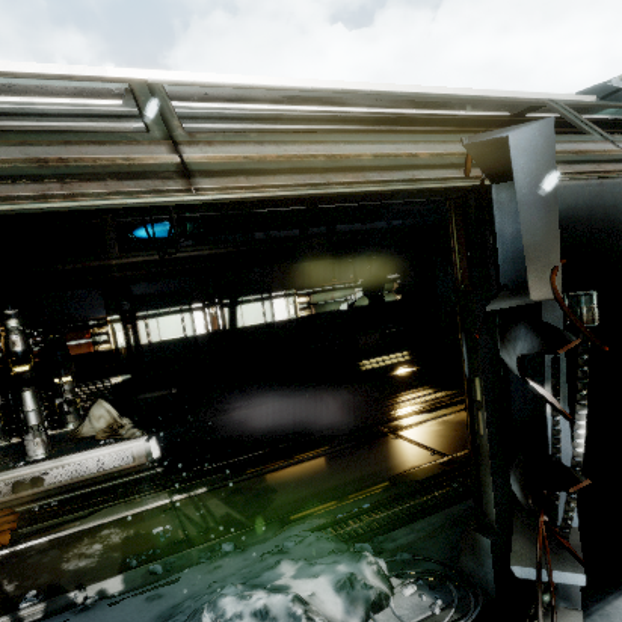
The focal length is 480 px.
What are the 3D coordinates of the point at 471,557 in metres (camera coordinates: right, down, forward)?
(1.14, 1.75, 3.31)

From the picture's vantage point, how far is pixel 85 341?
9673 millimetres

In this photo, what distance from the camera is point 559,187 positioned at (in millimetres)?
3127

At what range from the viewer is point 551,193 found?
178 cm

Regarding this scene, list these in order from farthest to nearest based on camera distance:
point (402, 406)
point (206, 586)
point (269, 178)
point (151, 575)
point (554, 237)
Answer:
point (402, 406) → point (151, 575) → point (206, 586) → point (269, 178) → point (554, 237)

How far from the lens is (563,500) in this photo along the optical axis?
7.78 ft

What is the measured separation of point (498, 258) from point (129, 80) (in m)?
2.47

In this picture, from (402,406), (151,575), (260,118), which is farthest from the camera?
(402,406)

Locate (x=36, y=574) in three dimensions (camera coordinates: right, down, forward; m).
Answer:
(-2.92, 2.82, 5.12)

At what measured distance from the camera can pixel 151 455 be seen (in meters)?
7.99

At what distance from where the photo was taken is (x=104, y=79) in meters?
2.95

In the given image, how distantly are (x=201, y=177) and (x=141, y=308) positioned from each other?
8062 millimetres

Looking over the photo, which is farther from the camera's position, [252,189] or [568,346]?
[252,189]

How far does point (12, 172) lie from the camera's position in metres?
2.16

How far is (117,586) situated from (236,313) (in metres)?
6.67

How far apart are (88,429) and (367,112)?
7.57m

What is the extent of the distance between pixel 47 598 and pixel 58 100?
4.49 meters

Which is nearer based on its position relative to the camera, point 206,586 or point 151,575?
point 206,586

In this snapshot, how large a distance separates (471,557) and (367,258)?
31.1 feet

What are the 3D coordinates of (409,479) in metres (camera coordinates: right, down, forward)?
(1.26, 2.15, 6.02)

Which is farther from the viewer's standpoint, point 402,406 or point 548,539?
point 402,406

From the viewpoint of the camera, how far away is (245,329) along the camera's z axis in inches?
426

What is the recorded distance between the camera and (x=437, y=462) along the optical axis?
6.40 metres
